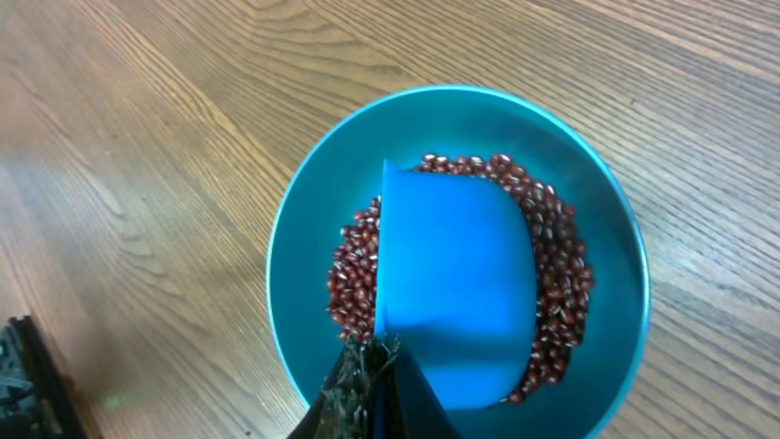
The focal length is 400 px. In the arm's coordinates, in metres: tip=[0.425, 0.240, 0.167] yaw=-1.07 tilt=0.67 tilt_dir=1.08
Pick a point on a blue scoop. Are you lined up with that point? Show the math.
Blue scoop: pixel (456, 276)
Going straight down, the gripper lands at: (495, 302)
Offset right in the image ≈ 0.014 m, ignoring height (the point only appears left of the landing spot because of the viewpoint)
Offset up in the image ≈ 0.021 m
Image right, in the arm's axes = (cos(yaw), sin(yaw)) = (cos(-1.07), sin(-1.07)) = (0.480, -0.877)
Image up, in the arm's axes = (-sin(yaw), cos(yaw)) = (0.877, 0.480)
Move = offset right * image right + offset up * image up = 0.014 * (0.480, -0.877) + 0.021 * (0.877, 0.480) = (0.025, -0.002) m
New position = tip + move = (0.425, 0.240) + (0.025, -0.002) = (0.450, 0.238) m
Length of the move = sqrt(0.025^2 + (-0.002)^2) = 0.025 m
Lined up (within 0.02 m)? 0.025 >= 0.02, so no
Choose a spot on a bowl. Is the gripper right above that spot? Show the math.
Bowl: pixel (453, 121)
Going straight down, the gripper lands at: (495, 302)
Offset right in the image ≈ -0.005 m
Offset up in the image ≈ 0.093 m
Image right, in the arm's axes = (cos(yaw), sin(yaw)) = (cos(-1.07), sin(-1.07)) = (0.480, -0.877)
Image up, in the arm's axes = (-sin(yaw), cos(yaw)) = (0.877, 0.480)
Move = offset right * image right + offset up * image up = -0.005 * (0.480, -0.877) + 0.093 * (0.877, 0.480) = (0.079, 0.049) m
New position = tip + move = (0.425, 0.240) + (0.079, 0.049) = (0.504, 0.289) m
Length of the move = sqrt(0.079^2 + 0.049^2) = 0.093 m
Lined up (within 0.02 m)? 0.093 >= 0.02, so no
